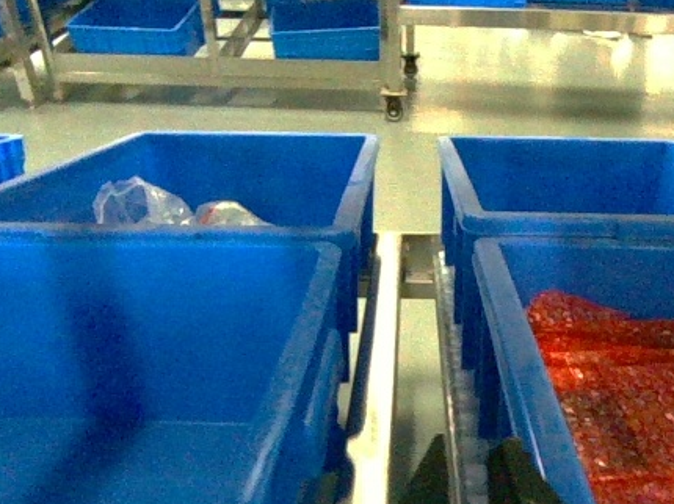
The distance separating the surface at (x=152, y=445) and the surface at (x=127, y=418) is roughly 43 millimeters.
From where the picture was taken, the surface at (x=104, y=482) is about 471 millimeters away.
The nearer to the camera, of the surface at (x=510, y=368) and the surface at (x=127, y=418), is the surface at (x=510, y=368).
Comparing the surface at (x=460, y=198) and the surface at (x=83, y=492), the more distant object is the surface at (x=460, y=198).
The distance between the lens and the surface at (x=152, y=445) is 505 millimeters.
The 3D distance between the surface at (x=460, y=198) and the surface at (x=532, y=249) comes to 97 millimeters.
